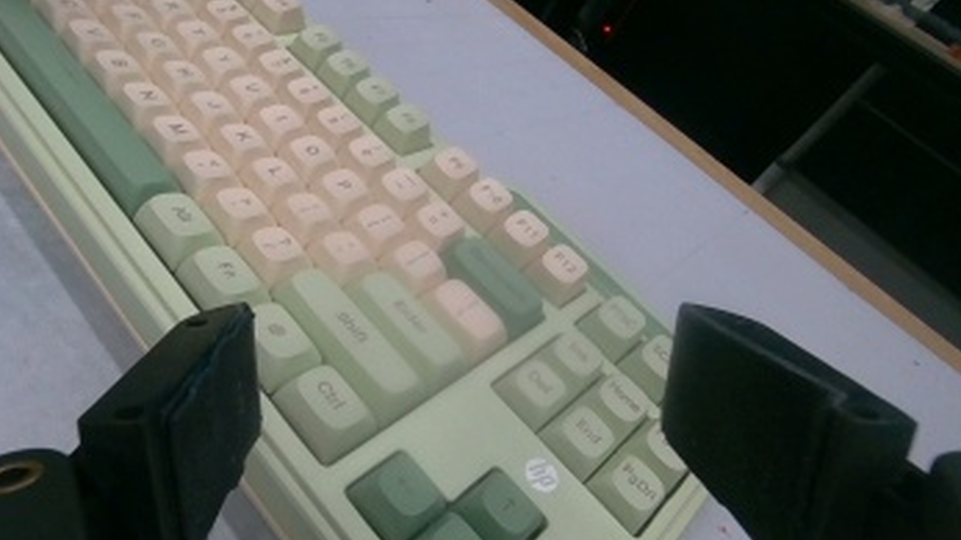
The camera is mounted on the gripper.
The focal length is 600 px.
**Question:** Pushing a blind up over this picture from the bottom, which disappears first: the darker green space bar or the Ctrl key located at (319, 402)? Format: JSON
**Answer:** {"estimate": "the Ctrl key"}

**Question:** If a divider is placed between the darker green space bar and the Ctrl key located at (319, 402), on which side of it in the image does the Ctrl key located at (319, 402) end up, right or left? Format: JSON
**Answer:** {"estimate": "right"}

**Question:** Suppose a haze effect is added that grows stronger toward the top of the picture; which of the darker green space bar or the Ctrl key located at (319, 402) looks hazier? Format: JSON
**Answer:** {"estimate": "the darker green space bar"}

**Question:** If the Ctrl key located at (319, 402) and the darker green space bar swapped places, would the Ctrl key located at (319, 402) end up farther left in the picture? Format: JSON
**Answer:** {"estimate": "yes"}

